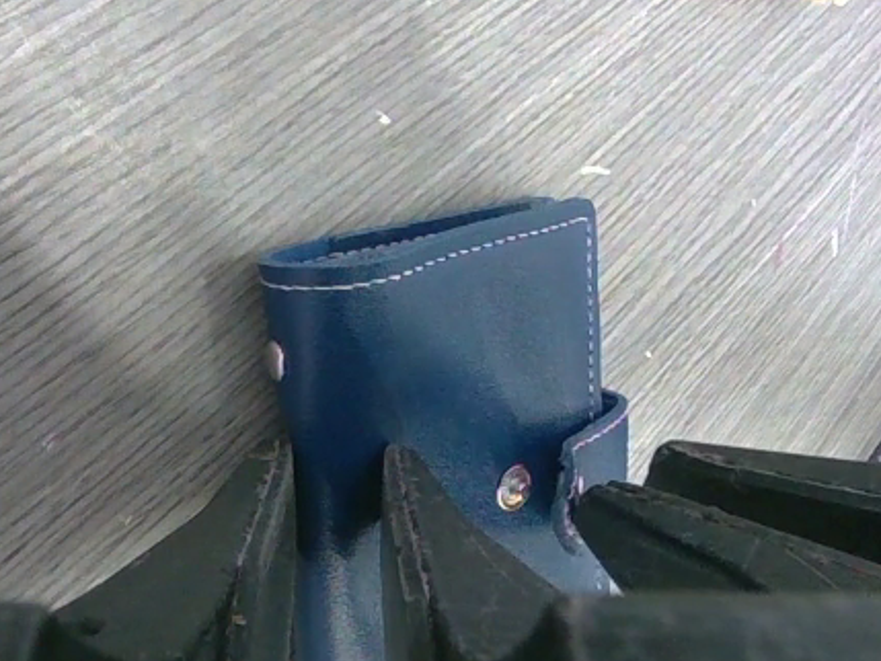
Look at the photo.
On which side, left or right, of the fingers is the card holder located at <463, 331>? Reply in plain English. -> To center on the card holder located at <463, 331>, the arm must translate right.
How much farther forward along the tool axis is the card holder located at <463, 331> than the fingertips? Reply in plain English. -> Projected onto the approach axis, the distance from the fingertips to the card holder located at <463, 331> comes to 2 centimeters.
